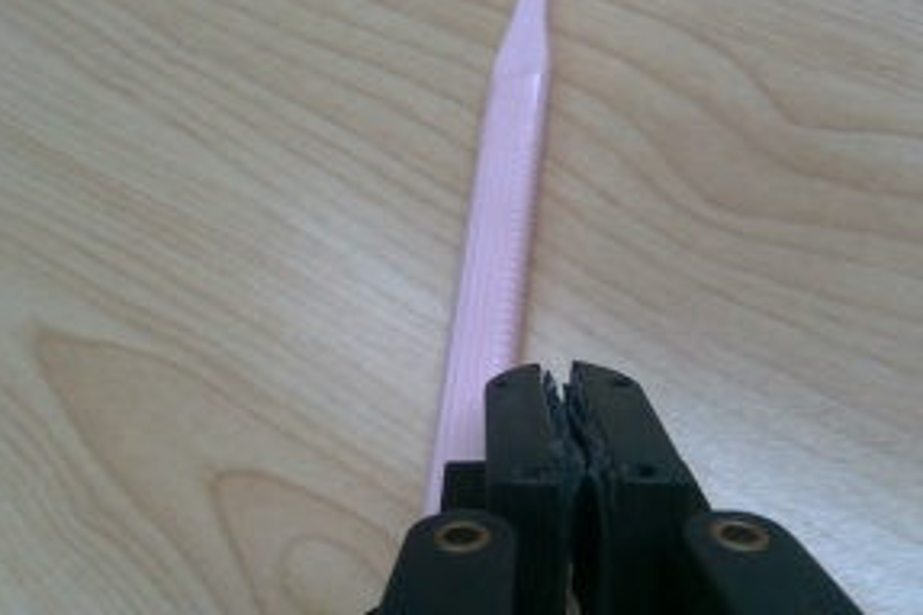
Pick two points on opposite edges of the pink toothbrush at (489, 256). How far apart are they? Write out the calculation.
Real size ≈ 1.2 cm
Edge pixels: (466, 253), (526, 262)
Size in the image = √((526 - 466)² + (262 - 253)²) = 61 px
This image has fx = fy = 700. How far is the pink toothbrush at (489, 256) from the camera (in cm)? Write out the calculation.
Depth = focal length × real size / size in the image = 700 × 1.2 / 61 = 13.8 cm
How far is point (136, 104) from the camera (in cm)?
17.1
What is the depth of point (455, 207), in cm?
14.1
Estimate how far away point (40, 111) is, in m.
0.18
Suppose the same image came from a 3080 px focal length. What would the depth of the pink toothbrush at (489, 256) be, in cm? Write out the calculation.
Depth = focal length × real size / size in the image = 3080 × 1.2 / 61 = 60.6 cm
